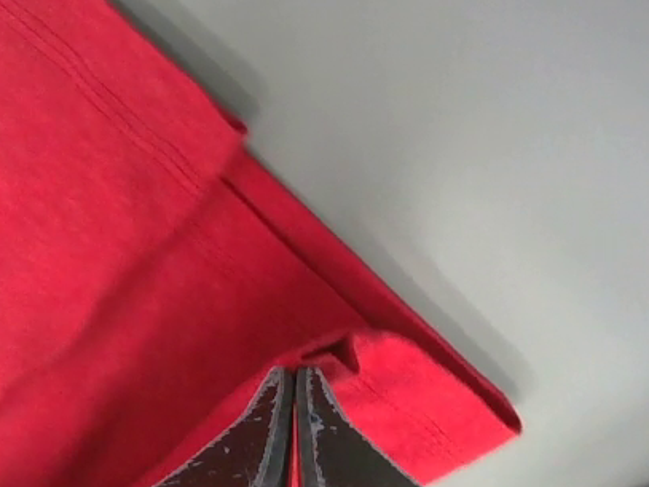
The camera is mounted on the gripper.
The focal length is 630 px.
How far off is point x=388, y=166 from whoever took this picture?
Around 0.179 m
How far off is point x=126, y=35 from whoever took this picture?
Around 0.167 m
How far off is point x=126, y=364 from whoever took this picture?
Around 0.218 m
How far off is point x=606, y=107 from whoever took this picture?
Around 0.163 m
